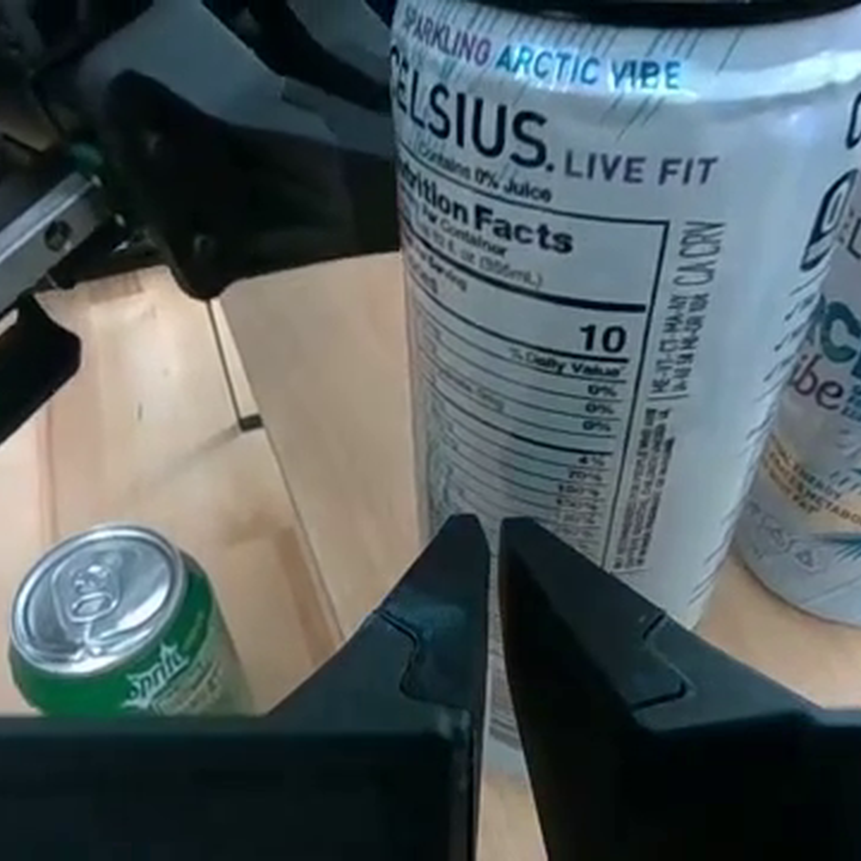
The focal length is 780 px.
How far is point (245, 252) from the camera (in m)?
0.172
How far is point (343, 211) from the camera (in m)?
0.154
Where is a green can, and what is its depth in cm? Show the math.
Pixel: (123, 627)
Opposite edges: (12, 622), (220, 618)
Apparent span = sqrt((220 - 12)^2 + (622 - 618)^2) = 208 px
Real span ≈ 6.1 cm
Distance from the camera = focal length * real span / apparent span = 780 * 6.1 / 208 = 22.9 cm
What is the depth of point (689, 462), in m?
0.109
